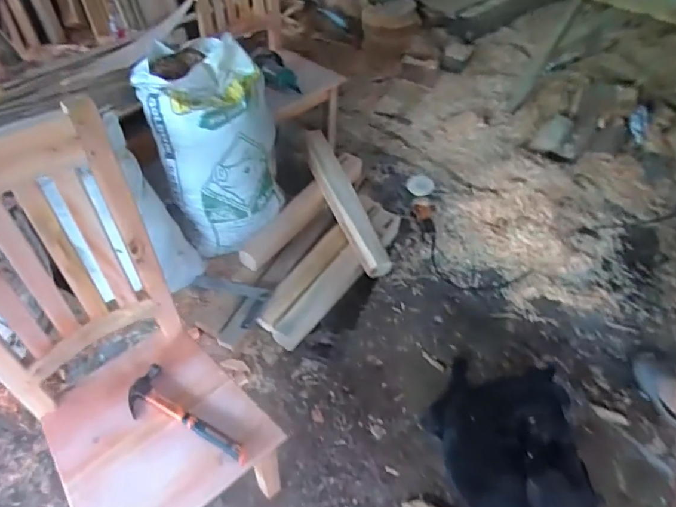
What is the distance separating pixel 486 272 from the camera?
1.900m

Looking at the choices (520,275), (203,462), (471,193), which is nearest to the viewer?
(203,462)

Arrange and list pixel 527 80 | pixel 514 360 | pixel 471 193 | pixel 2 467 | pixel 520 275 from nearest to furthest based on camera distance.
pixel 2 467 < pixel 514 360 < pixel 520 275 < pixel 471 193 < pixel 527 80

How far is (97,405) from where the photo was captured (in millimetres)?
1047

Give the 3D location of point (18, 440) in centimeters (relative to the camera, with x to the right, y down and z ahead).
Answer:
(-99.5, 58.3, 136.8)

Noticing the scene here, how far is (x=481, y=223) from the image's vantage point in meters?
2.046

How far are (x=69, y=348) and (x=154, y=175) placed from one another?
0.981 m

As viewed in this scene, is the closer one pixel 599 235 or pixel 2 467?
pixel 2 467

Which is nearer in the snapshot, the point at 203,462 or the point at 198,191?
the point at 203,462

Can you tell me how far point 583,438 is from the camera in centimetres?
153.1

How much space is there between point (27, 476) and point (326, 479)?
88.9 cm

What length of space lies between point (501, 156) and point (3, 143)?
201.7 cm

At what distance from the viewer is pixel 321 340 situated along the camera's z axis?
169.1 cm

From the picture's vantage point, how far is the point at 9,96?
56.35 inches

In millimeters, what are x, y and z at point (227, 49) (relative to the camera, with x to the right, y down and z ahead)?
(-356, -647, 1497)

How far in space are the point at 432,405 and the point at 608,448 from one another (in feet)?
1.640

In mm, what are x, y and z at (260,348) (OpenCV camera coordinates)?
(-276, 333, 1644)

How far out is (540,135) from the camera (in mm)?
2422

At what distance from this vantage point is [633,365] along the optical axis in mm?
1666

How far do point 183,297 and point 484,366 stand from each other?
110.0cm

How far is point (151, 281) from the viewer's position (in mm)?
1031

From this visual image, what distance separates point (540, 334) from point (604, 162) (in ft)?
3.165

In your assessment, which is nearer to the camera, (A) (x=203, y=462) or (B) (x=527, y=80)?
(A) (x=203, y=462)
